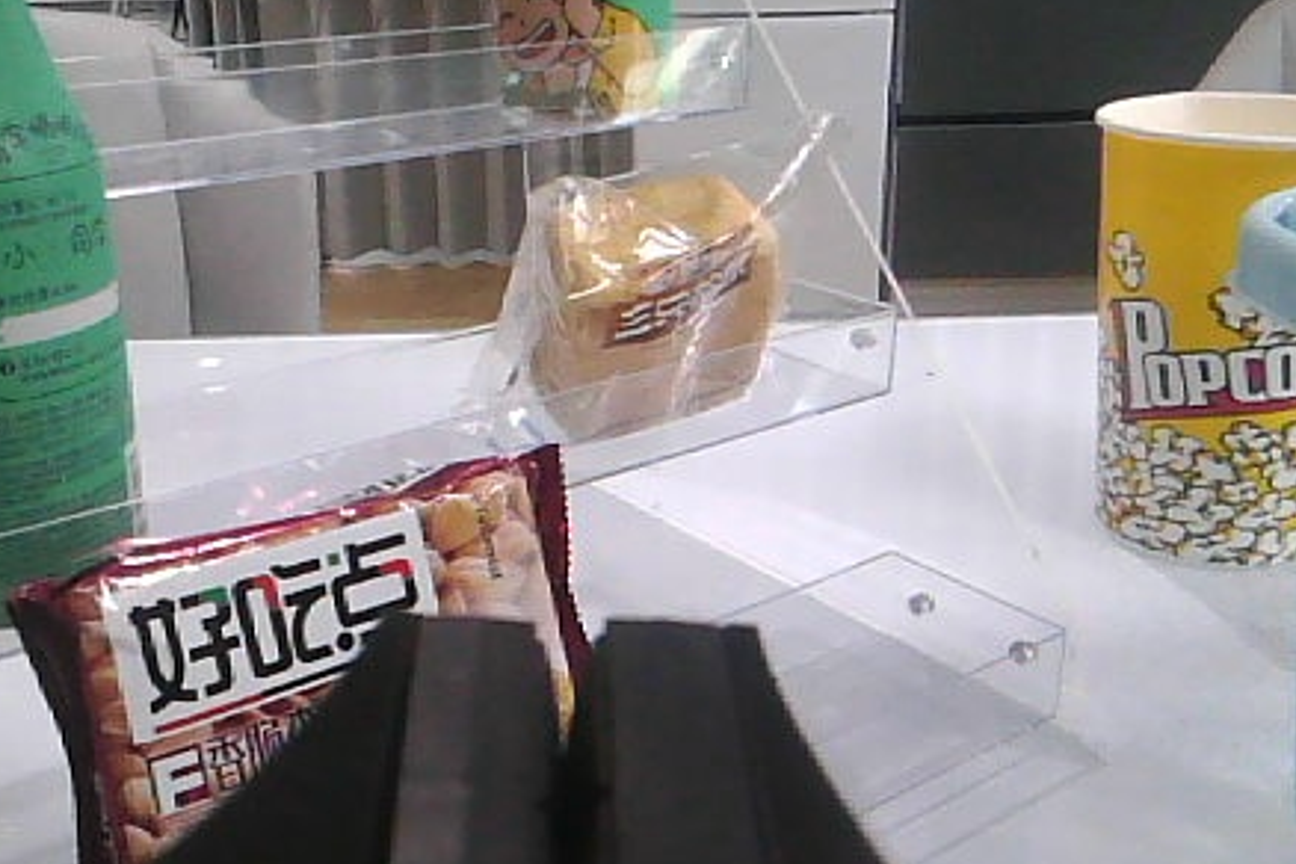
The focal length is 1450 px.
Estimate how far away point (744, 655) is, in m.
0.11
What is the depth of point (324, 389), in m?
0.84
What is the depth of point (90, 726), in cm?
32.0
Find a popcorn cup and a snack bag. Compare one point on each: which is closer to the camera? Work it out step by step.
Popcorn cup: at (1202, 377), depth: about 56.2 cm
Snack bag: at (643, 297), depth: about 41.9 cm
Compare the depths: 41.9 < 56.2
Closer: snack bag
